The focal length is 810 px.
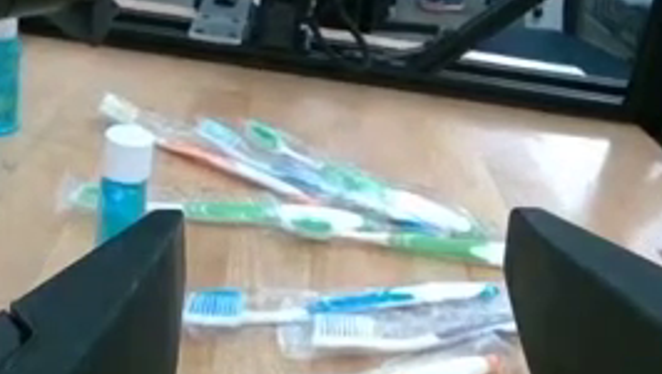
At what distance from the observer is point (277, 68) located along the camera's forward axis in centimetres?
75.1

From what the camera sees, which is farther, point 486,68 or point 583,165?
point 486,68

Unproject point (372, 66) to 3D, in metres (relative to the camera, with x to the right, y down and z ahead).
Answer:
(0.038, -0.114, 0.754)

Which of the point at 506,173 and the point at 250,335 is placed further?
the point at 506,173

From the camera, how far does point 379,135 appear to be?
0.647 m

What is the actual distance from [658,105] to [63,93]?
21.07 inches

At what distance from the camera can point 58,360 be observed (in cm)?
6.6

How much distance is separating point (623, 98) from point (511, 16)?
0.141 meters

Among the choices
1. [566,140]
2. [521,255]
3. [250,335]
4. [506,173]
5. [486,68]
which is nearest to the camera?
[521,255]

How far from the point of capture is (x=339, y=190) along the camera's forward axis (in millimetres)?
548

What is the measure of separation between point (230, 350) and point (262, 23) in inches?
17.35

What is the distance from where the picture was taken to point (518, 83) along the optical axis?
781 millimetres

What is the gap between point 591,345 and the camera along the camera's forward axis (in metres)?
0.087

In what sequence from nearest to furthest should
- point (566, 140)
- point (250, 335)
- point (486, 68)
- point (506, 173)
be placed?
point (250, 335), point (506, 173), point (566, 140), point (486, 68)

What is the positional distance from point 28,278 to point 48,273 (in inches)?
0.42

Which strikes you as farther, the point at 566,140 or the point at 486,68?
the point at 486,68

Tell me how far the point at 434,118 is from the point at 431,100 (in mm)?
43

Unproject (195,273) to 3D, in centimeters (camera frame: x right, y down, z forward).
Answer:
(-7.3, 4.5, 43.2)

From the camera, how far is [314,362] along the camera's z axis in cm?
38.4

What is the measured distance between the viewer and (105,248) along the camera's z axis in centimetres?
9.2

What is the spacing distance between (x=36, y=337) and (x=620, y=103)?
77.9 cm

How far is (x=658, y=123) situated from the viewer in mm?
773

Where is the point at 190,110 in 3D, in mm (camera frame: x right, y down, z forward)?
(-111, -60, 628)
